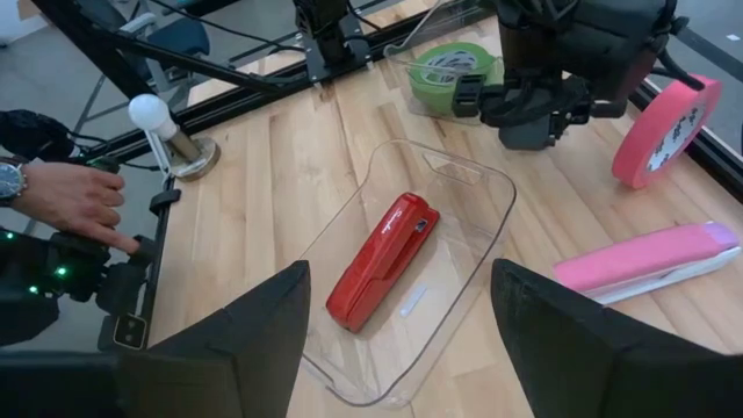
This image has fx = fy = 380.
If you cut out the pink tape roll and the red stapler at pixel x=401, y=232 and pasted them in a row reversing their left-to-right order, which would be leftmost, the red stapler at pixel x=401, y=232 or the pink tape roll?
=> The pink tape roll.
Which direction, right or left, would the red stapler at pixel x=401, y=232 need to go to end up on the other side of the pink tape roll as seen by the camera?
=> Right.
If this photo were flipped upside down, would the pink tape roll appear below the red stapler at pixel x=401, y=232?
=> Yes.
